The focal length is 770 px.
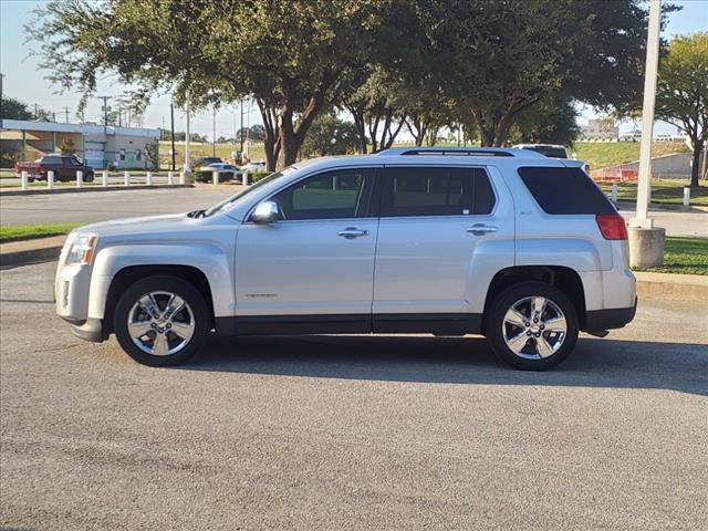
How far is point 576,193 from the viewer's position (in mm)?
6691

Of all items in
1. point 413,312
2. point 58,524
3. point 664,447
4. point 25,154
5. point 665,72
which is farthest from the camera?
point 25,154

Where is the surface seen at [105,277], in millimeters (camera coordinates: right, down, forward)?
(-2050, 96, 6355)

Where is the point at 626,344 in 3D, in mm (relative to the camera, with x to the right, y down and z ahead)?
(2729, 792, 7703)

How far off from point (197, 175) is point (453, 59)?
32751mm

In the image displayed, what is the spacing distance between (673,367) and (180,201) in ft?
75.5

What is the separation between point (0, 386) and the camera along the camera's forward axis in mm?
5898

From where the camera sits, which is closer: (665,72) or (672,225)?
(672,225)

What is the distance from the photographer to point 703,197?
128ft

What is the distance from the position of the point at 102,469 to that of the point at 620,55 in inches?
1351

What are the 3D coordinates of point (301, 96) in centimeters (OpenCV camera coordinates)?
(-155, -499, 2277)

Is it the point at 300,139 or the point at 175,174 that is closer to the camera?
the point at 300,139

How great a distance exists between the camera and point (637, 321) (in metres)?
8.88

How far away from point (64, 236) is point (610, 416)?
12138mm

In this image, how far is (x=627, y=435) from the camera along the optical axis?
4.99 metres

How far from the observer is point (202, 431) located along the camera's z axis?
16.2ft

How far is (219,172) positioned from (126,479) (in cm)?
4421

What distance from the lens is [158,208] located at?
23828mm

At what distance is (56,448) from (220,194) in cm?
3129

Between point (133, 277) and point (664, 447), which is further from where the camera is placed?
point (133, 277)

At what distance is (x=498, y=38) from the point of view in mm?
16156

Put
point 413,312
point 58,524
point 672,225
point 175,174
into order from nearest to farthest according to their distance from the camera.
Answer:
point 58,524
point 413,312
point 672,225
point 175,174

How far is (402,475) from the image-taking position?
14.1 feet
